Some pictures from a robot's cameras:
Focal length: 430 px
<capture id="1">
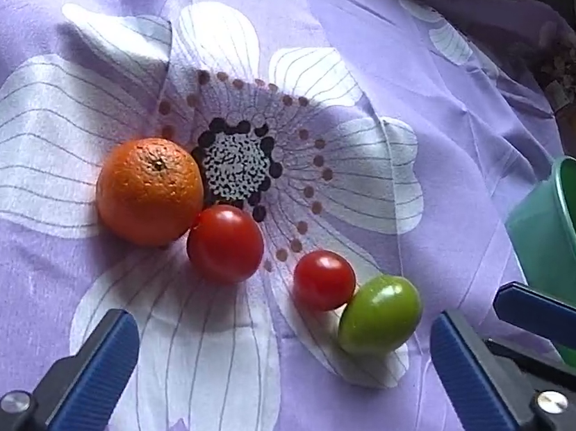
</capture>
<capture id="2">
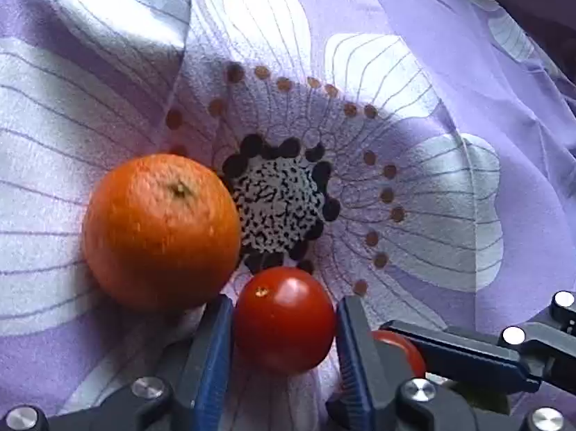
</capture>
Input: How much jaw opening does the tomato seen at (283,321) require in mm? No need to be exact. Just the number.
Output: 27
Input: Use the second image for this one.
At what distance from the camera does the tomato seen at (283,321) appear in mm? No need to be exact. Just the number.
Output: 106
